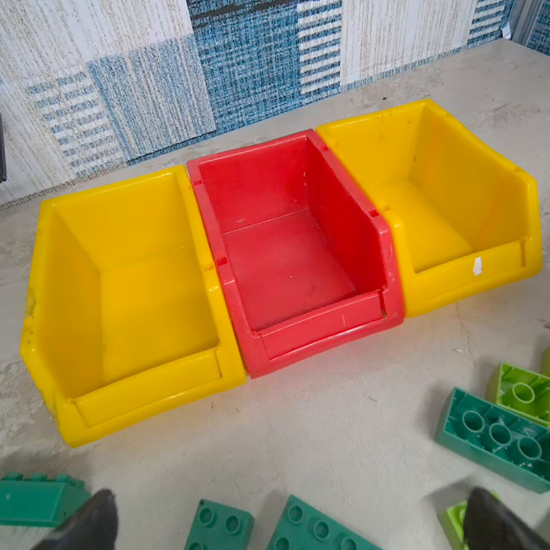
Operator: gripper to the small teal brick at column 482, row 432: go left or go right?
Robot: right
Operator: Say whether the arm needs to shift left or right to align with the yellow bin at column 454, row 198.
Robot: right
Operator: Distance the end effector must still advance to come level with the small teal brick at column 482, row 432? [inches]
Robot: approx. 4.0 in
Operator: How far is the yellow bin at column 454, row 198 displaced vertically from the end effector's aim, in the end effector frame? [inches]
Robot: up: 0.8 in
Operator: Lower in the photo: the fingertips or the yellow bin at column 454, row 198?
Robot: the fingertips
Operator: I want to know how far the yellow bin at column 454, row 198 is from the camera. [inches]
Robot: approx. 13.2 in
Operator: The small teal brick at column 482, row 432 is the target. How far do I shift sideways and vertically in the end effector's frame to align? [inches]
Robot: right: 4.9 in, down: 3.2 in
